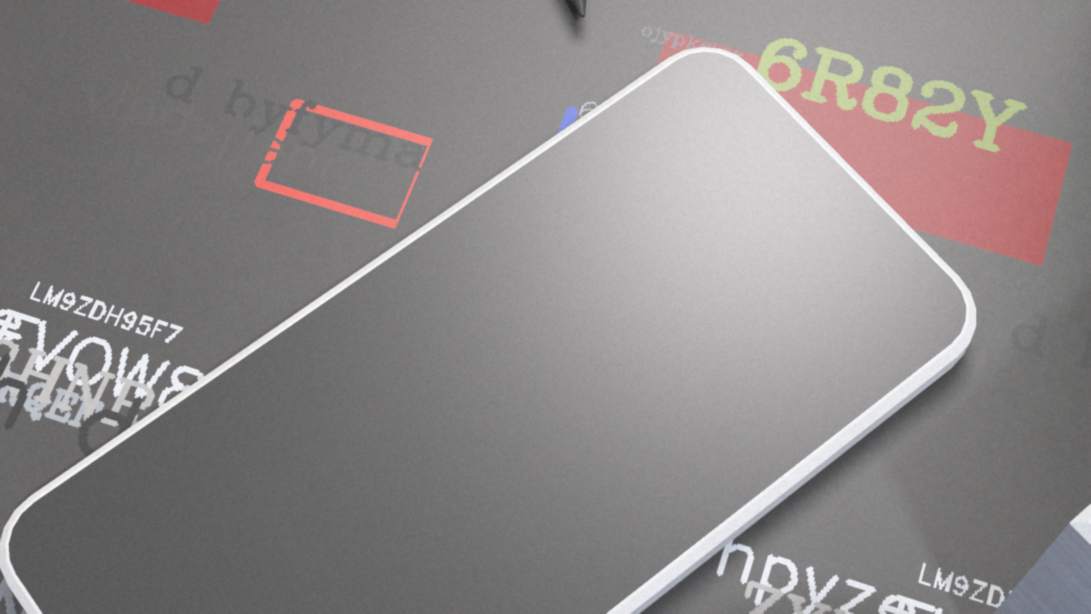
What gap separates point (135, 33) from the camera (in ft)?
1.10

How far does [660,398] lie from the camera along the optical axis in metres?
0.30

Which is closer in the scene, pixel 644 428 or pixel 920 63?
pixel 644 428

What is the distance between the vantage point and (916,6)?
1.109 ft

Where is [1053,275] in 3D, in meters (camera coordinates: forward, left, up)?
(0.314, -0.090, 0.006)

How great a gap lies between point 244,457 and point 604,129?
0.09m

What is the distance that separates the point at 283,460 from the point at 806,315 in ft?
0.30

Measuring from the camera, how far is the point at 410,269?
0.31m

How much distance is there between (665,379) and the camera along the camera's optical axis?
297 millimetres

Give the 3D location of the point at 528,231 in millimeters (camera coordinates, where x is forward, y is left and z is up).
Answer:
(309, 3, 13)

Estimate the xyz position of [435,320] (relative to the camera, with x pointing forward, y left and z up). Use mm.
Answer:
(302, 19, -2)

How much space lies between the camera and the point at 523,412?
0.29 meters

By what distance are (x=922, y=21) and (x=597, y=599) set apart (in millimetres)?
132

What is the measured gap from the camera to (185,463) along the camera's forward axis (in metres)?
0.29

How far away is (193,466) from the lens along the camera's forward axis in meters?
0.29

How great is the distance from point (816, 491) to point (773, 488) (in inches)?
0.46

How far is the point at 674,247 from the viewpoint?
30.7cm

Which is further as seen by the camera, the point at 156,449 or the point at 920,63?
the point at 920,63

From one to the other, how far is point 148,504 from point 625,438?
0.259 ft

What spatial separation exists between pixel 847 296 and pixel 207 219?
0.378ft
